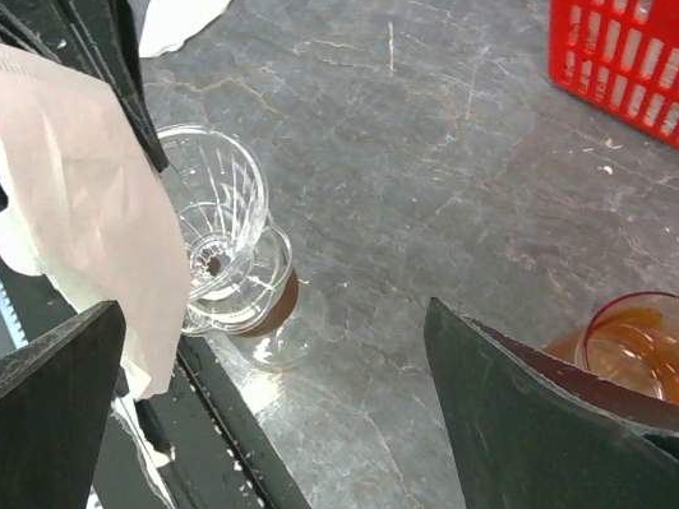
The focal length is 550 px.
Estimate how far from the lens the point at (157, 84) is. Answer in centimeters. 59.0
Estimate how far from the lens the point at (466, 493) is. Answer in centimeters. 12.3
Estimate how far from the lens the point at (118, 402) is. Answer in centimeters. 45.6
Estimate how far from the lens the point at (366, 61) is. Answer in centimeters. 55.3
